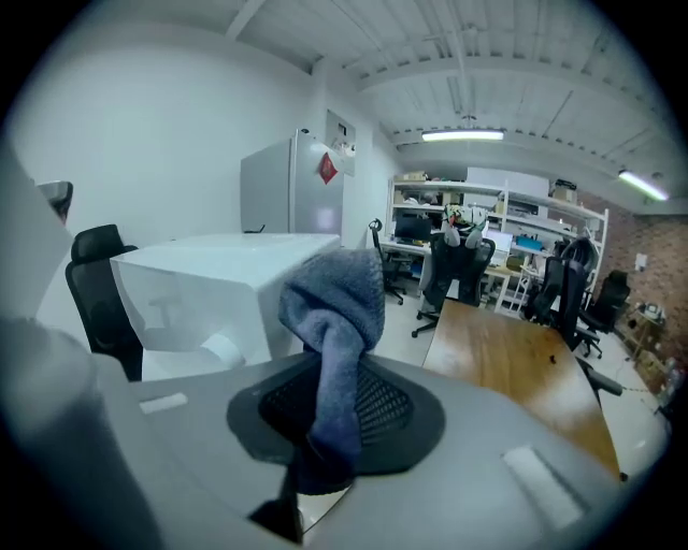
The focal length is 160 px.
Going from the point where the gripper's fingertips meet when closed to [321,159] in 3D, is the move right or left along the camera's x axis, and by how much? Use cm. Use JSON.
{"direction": "left", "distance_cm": 11.6}

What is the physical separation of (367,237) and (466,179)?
3.077 metres

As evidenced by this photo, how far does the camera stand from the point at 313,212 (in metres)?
0.881

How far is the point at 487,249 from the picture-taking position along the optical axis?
0.989 meters

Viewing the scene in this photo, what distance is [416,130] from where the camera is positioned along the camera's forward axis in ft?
7.399

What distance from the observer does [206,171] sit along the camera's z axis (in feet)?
2.590

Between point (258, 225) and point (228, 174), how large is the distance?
1.650 ft

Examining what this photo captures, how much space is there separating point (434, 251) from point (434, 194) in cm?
255.2

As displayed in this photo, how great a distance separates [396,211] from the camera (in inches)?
119.88

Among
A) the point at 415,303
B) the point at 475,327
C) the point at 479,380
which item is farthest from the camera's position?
the point at 415,303

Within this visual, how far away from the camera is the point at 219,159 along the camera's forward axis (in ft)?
2.713

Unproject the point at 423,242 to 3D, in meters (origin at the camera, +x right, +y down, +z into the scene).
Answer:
(1.317, -0.508, 2.492)

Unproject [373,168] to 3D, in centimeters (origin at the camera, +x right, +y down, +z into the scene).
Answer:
(47.4, -163.3, 224.3)

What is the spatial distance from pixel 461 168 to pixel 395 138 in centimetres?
148.0

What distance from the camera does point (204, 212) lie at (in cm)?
86.5

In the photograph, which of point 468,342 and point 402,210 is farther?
point 402,210

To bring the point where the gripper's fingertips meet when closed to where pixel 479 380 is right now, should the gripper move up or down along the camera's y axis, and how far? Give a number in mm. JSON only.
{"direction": "down", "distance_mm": 210}

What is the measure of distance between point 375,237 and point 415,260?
4.920 feet

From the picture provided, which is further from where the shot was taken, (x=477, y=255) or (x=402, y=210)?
(x=402, y=210)

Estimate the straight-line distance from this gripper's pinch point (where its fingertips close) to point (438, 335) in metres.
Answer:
0.495

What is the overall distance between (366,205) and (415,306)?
1.489 metres

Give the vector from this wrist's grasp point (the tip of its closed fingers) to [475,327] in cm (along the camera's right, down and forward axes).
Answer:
(49.2, 14.5, 37.3)

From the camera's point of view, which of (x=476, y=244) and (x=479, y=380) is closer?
(x=479, y=380)

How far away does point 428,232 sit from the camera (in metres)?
2.400

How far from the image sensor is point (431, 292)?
4.549 ft

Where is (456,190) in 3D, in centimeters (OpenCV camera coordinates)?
(198.4, -144.5, 232.3)

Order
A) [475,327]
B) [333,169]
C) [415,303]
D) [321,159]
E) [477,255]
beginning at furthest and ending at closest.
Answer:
[415,303] → [477,255] → [333,169] → [321,159] → [475,327]
